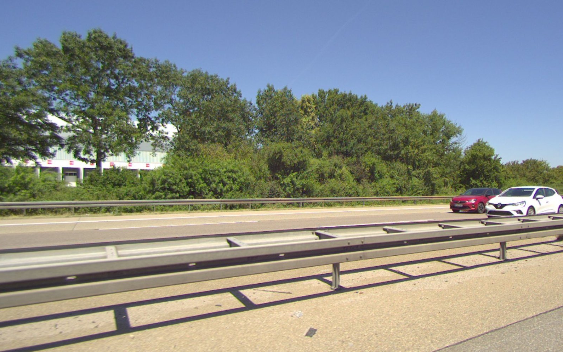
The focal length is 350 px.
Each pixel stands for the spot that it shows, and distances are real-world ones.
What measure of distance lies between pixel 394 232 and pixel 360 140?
1190 inches

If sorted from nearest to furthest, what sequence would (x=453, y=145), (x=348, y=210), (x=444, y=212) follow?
(x=444, y=212)
(x=348, y=210)
(x=453, y=145)

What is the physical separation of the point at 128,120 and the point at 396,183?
25.6 m

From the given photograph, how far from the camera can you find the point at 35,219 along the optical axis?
51.7ft

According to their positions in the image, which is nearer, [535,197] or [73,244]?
[73,244]

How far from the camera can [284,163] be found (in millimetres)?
27902

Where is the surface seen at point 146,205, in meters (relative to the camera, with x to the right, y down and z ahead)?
(-8.57, 1.81, 22.75)

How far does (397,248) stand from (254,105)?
4018cm

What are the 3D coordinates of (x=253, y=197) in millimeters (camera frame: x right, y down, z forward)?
(-1859, 1404, 23536)

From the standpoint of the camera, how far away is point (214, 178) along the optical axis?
2584 centimetres

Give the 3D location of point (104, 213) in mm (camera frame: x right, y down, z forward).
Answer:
(-9326, 1875, 19057)

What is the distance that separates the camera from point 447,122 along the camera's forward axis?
5365 centimetres

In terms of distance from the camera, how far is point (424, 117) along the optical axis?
182ft

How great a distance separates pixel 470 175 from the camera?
41981 mm

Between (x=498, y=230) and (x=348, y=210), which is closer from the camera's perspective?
(x=498, y=230)

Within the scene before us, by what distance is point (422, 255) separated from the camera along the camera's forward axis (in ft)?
21.7

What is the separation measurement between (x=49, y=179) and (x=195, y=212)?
10.1 metres

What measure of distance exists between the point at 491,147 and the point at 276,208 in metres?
36.2

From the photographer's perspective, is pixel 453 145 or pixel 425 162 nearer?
pixel 425 162

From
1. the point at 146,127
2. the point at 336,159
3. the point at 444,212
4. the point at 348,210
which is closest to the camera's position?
the point at 444,212

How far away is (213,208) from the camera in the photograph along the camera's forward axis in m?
21.8

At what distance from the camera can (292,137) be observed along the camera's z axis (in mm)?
34457

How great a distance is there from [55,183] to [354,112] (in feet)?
108
